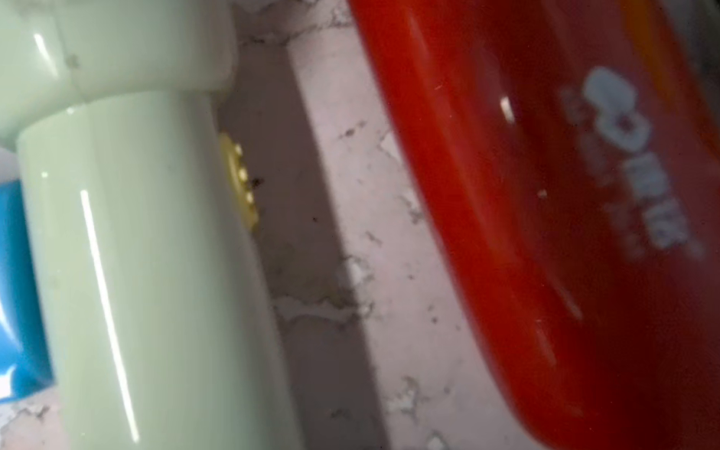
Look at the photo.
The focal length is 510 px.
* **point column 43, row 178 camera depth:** 6.6 centimetres.
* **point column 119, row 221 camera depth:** 6.5 centimetres.
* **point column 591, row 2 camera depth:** 6.9 centimetres.
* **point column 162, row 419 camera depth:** 6.6 centimetres.
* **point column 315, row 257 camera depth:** 10.5 centimetres.
